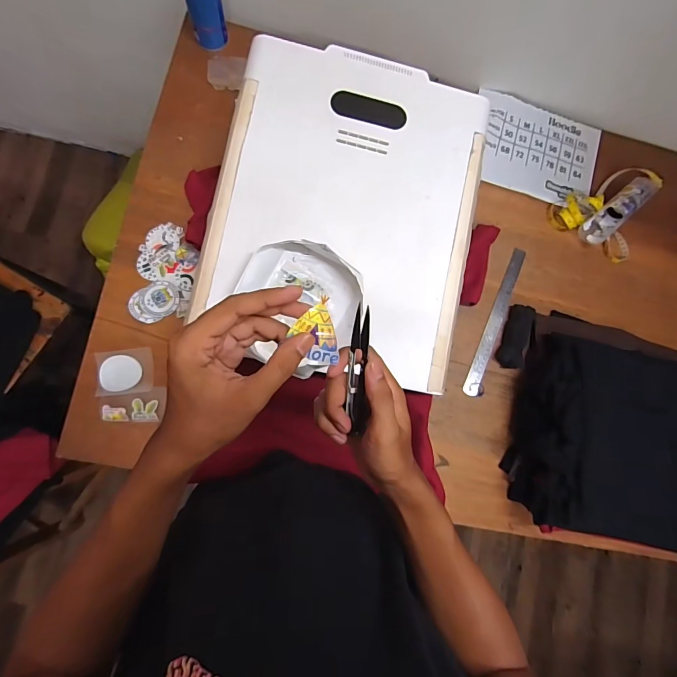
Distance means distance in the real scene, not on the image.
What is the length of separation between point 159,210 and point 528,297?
0.76 metres

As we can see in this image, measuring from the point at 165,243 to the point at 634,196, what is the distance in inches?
37.64

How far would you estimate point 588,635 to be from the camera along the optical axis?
1545mm

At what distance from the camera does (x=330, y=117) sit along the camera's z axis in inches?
23.55

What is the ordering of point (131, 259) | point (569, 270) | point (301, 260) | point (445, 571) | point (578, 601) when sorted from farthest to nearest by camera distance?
point (578, 601) → point (569, 270) → point (131, 259) → point (301, 260) → point (445, 571)

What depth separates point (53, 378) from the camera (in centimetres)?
105.1

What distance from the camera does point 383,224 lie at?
1.983ft

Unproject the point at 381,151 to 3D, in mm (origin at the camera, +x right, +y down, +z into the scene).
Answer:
(68, -299, 606)

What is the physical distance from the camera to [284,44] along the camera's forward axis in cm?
59.9

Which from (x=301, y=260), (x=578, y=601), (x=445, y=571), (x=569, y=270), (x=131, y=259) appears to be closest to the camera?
(x=445, y=571)

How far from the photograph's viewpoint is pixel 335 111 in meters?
0.60

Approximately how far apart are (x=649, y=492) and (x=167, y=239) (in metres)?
1.10

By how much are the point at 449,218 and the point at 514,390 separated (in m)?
0.38

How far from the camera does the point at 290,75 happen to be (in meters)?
0.59

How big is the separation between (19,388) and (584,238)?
1.39m

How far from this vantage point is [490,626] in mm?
363

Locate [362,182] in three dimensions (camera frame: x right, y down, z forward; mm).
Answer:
(38, -247, 602)

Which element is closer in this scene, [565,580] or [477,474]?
[477,474]

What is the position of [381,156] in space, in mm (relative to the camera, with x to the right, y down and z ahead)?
(69, -290, 606)

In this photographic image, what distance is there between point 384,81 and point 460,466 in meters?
0.70

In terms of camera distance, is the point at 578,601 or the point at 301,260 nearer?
the point at 301,260

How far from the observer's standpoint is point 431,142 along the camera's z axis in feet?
2.02

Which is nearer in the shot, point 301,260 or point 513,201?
point 301,260
